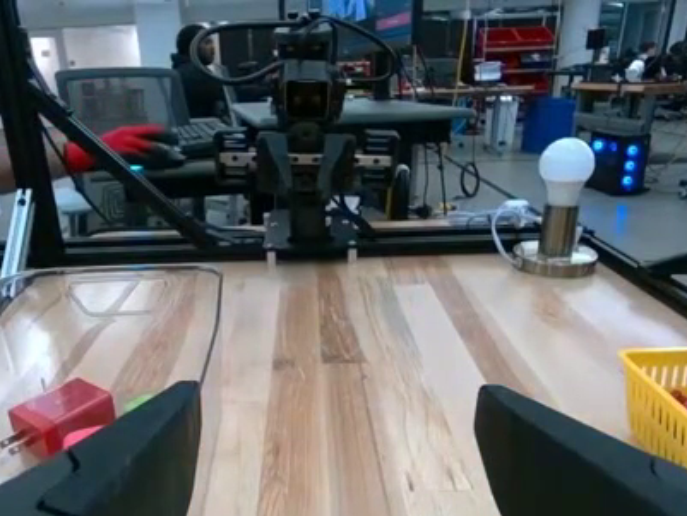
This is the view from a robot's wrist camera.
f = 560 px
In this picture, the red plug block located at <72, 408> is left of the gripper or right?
Left
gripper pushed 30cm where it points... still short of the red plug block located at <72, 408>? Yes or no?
No
